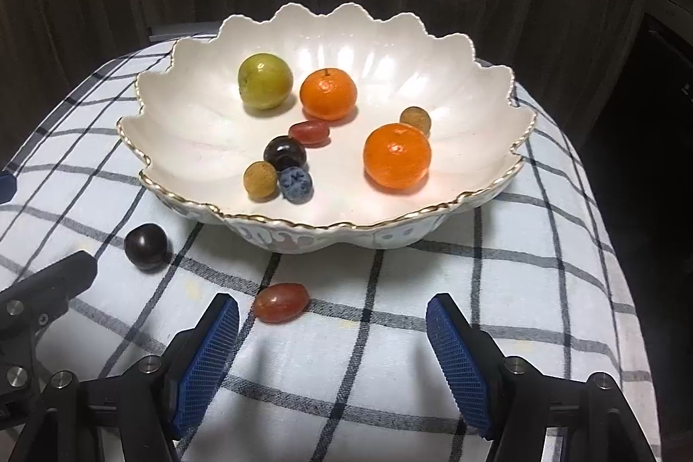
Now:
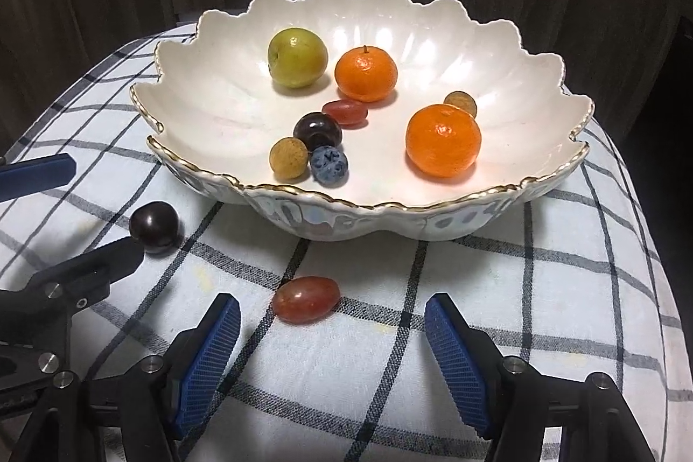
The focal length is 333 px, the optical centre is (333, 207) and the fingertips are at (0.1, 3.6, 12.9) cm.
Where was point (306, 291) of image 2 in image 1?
[280, 295]
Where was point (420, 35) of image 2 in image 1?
[380, 52]
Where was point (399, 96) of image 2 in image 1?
[360, 112]
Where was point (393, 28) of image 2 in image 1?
[355, 46]
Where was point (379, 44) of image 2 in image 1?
[341, 64]
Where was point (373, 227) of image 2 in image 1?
[332, 241]
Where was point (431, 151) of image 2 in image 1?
[386, 168]
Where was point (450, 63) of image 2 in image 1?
[408, 78]
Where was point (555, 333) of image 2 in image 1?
[502, 323]
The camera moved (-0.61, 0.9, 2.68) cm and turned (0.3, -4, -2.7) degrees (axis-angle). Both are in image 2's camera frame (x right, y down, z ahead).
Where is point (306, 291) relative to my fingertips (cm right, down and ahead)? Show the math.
Same point in image 1: (280, 295)
Lens distortion: small
With the camera's turn undone = (280, 295) rotated by (-0.3, 4, 2.7) degrees = (299, 294)
Parallax in x = 299 - 306 = -7 px, too small to triangulate
Depth by eye ~ 13.8 cm
Right of the camera = (x - centre x) * depth / focal length = (306 - 333) * 13.8 / 333 = -1.1 cm
Down from the camera = (y - centre y) * depth / focal length = (291 - 207) * 13.8 / 333 = 3.5 cm
Offset = (right, down, depth) - fingertips = (-1.1, 3.5, 13.8) - (0.1, 3.6, 12.9) = (-1.2, -0.1, 0.9) cm
Between the fingers? maybe
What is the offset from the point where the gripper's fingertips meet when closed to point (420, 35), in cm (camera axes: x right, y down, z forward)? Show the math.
Same point in image 1: (380, 52)
Lens distortion: too large to triangulate
Depth by eye ~ 27.2 cm
Right of the camera ~ 8.1 cm
Down from the camera ~ -16.0 cm
Offset = (right, down, depth) - fingertips = (8.1, -16.0, 27.2) - (0.1, 3.6, 12.9) = (8.0, -19.6, 14.3) cm
Between the fingers? no
